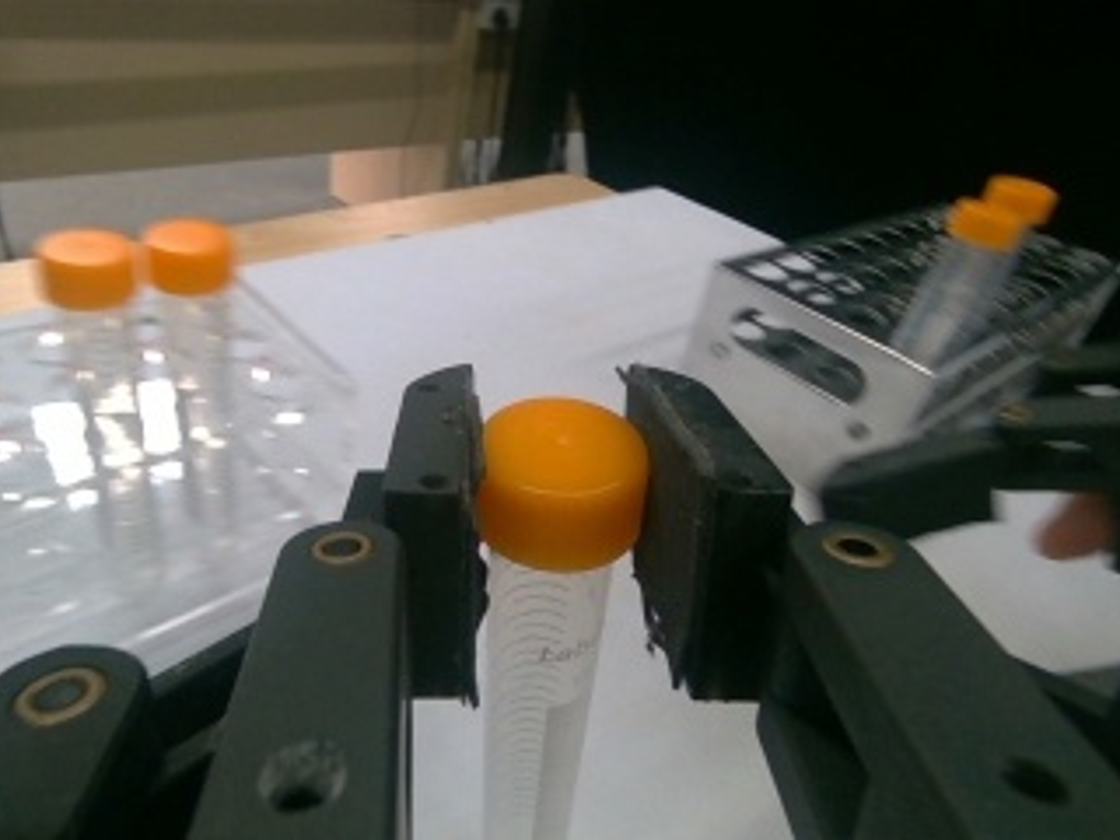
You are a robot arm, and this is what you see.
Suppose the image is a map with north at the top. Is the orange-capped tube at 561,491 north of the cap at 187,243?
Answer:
no
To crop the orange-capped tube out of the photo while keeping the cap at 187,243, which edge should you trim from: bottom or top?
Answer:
bottom
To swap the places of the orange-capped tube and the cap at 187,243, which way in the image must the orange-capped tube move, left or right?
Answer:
left
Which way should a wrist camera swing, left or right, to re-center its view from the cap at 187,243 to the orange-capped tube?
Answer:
right
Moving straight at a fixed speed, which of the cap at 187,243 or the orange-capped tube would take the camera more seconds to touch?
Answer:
the cap
